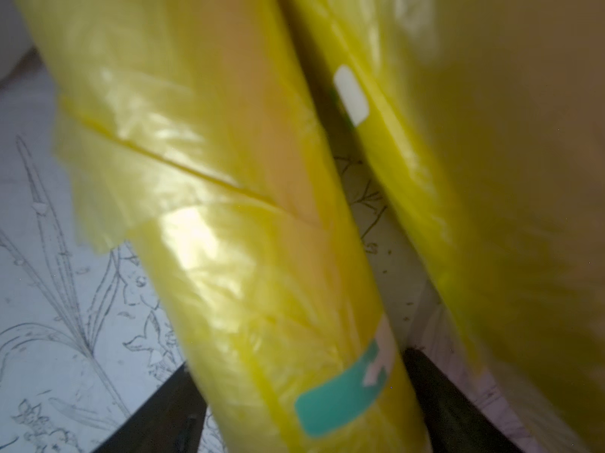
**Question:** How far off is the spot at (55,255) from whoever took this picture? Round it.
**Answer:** 4 inches

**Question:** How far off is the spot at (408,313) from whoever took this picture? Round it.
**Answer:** 4 inches

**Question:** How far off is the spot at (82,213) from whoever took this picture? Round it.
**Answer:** 4 inches

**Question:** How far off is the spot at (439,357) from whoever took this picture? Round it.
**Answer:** 4 inches

